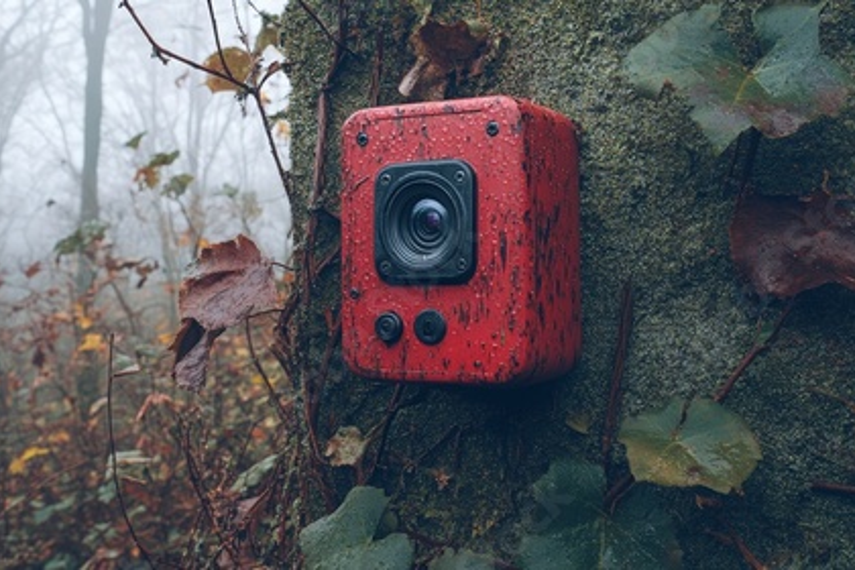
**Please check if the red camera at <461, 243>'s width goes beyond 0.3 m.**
No

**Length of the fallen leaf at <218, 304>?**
0.085 m

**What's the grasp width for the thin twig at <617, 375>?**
0.005 m

